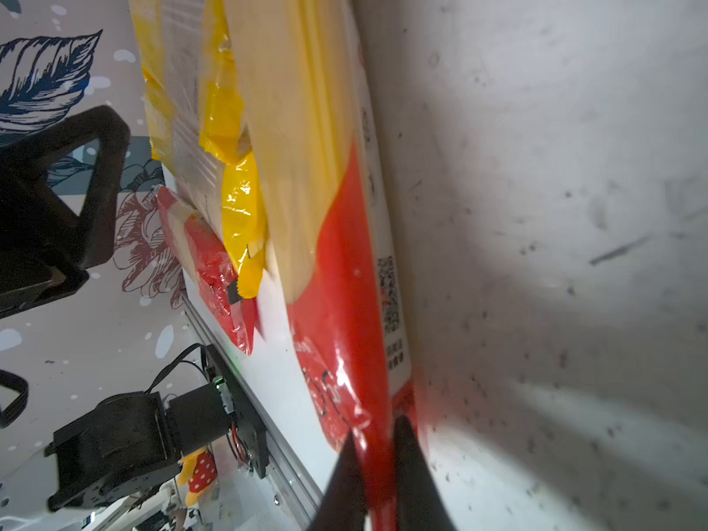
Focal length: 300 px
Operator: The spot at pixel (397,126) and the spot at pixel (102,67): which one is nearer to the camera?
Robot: spot at pixel (397,126)
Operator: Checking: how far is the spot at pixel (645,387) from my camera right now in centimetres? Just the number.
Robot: 6
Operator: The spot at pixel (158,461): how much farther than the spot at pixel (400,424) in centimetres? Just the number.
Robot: 24
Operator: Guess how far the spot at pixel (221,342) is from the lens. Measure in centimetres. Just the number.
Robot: 42
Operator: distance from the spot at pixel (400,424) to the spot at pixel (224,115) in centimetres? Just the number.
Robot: 17
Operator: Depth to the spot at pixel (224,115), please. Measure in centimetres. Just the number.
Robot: 17
